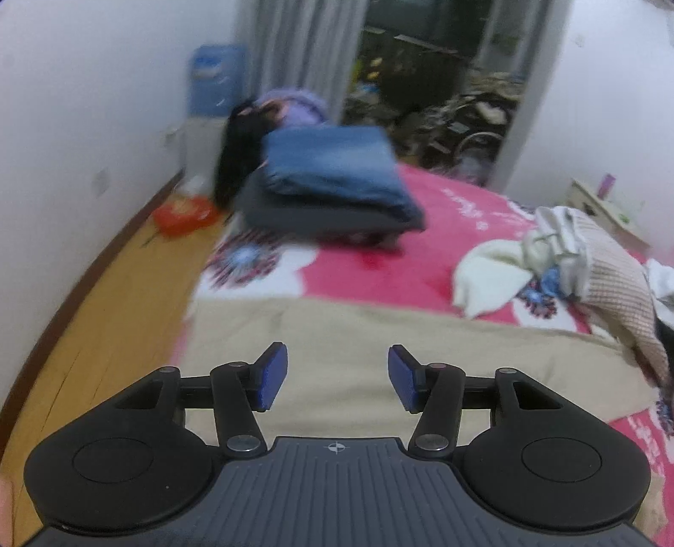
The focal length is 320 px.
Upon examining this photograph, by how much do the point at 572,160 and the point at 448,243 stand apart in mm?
1583

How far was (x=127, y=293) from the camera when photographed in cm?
93.6

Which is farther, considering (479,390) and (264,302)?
(264,302)

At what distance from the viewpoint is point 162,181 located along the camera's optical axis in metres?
1.305

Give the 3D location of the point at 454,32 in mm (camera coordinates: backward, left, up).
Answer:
(-2409, -1202, 2479)

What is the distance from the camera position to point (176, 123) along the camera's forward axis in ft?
4.109

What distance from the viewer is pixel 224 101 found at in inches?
51.64

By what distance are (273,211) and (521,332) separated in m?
0.446

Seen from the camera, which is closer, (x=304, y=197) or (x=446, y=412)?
(x=446, y=412)

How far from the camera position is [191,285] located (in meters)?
1.030

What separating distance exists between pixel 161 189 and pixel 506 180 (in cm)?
198.0

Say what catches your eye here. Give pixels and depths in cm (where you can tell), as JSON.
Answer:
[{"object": "pink bedspread", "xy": [456, 218], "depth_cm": 72.5}, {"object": "wooden floor", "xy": [102, 303], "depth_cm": 87.7}, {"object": "beige garment", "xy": [336, 332], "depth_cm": 36.6}, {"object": "water dispenser", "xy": [213, 82]}, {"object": "bedside table", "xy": [609, 208]}, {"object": "red bag", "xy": [183, 211], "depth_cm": 123.4}]

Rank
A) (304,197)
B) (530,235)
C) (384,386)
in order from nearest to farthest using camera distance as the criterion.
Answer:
(384,386) < (304,197) < (530,235)

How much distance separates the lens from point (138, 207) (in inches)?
45.36

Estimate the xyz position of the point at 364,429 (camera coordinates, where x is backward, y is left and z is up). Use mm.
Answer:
(-287, -27, -154)

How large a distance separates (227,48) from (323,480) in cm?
162.2

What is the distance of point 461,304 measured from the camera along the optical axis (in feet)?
1.586

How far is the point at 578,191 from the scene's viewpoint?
4.733 ft
